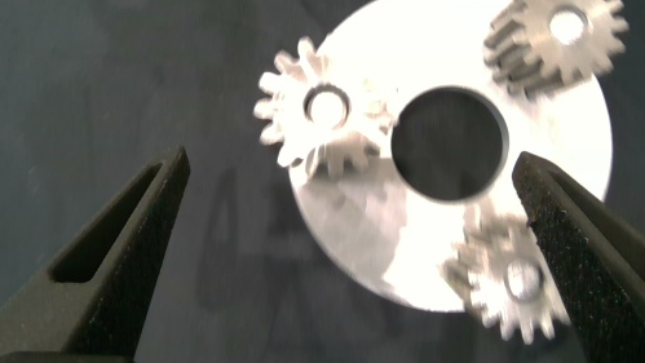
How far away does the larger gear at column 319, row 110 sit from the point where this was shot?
The camera sees the larger gear at column 319, row 110 at a depth of 5.8 inches.
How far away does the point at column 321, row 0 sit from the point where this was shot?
The camera sees the point at column 321, row 0 at a depth of 7.3 inches.
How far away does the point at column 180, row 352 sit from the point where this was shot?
The camera sees the point at column 180, row 352 at a depth of 7.2 inches.
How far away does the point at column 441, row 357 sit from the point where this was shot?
The camera sees the point at column 441, row 357 at a depth of 7.3 inches.
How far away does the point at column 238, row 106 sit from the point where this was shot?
The camera sees the point at column 238, row 106 at a depth of 7.3 inches.
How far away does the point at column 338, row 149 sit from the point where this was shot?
The camera sees the point at column 338, row 149 at a depth of 5.8 inches.
